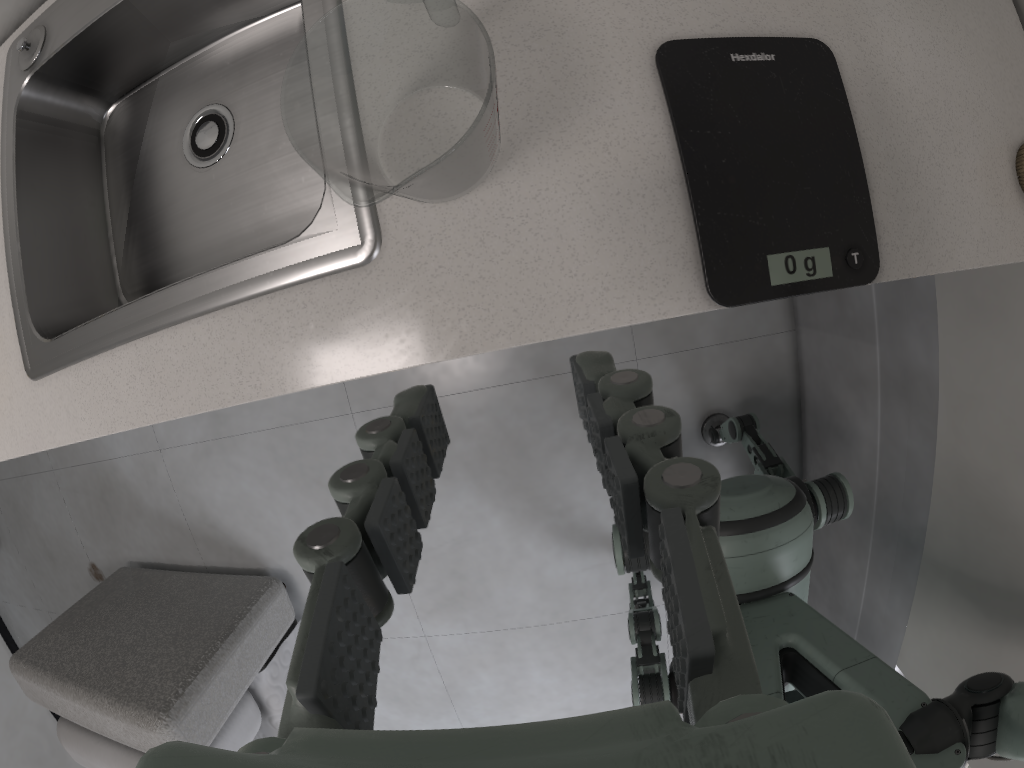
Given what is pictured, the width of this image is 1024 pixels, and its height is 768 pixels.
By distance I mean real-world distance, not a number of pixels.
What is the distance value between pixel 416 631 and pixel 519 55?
165.3cm

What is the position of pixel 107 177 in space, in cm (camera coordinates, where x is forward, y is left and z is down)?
(54.8, 61.4, -31.3)

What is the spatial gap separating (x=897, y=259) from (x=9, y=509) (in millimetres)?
3346

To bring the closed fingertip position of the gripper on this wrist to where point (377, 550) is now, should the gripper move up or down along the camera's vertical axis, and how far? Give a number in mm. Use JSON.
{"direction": "down", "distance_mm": 23}

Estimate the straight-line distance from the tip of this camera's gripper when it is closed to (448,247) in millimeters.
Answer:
267

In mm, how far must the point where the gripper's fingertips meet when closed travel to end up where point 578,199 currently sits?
274

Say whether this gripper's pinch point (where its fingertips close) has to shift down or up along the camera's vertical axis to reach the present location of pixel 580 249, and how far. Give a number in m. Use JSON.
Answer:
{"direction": "up", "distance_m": 0.116}

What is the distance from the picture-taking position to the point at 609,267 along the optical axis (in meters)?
0.379

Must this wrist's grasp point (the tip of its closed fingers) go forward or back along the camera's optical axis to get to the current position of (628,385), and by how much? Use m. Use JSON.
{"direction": "back", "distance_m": 0.019}

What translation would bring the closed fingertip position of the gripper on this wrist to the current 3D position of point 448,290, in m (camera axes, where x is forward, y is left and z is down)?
(0.241, 0.049, -0.086)

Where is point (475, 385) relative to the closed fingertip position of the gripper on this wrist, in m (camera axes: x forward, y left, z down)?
(1.195, 0.096, -0.009)

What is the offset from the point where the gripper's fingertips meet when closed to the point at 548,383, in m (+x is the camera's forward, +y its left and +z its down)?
(1.181, -0.098, -0.014)

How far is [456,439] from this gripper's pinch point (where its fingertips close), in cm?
124.8

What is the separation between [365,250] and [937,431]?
3.160ft

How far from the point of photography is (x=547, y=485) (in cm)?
139.2

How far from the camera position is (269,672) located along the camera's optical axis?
124.6cm

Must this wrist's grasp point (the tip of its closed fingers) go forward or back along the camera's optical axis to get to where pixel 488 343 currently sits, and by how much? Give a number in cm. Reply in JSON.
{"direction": "forward", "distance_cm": 24.8}

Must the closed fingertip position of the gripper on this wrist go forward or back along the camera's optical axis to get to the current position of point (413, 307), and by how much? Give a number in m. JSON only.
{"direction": "forward", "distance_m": 0.246}

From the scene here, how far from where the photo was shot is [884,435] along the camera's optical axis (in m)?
0.877

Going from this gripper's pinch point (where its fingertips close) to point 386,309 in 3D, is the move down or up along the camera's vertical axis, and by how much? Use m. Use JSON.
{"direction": "up", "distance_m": 0.073}
